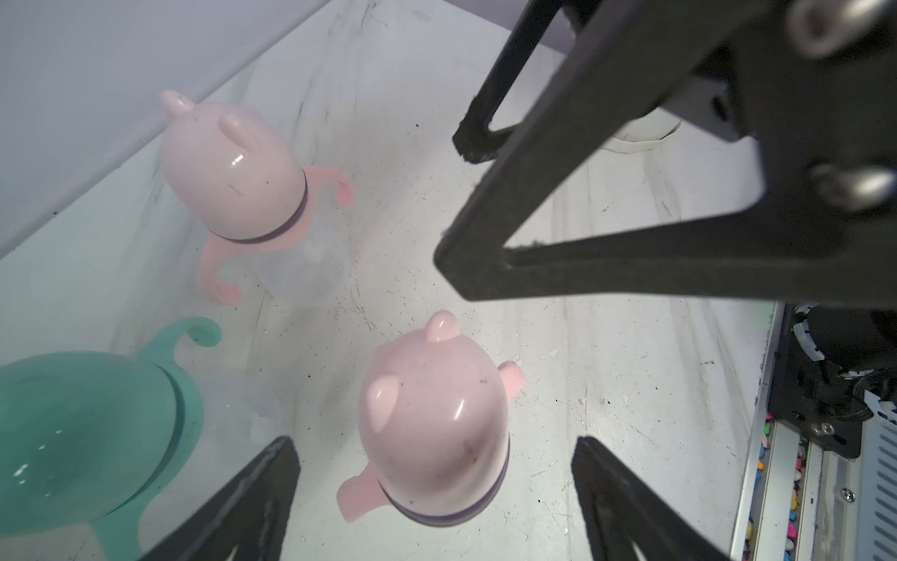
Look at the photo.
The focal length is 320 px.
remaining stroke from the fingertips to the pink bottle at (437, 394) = 22 millimeters
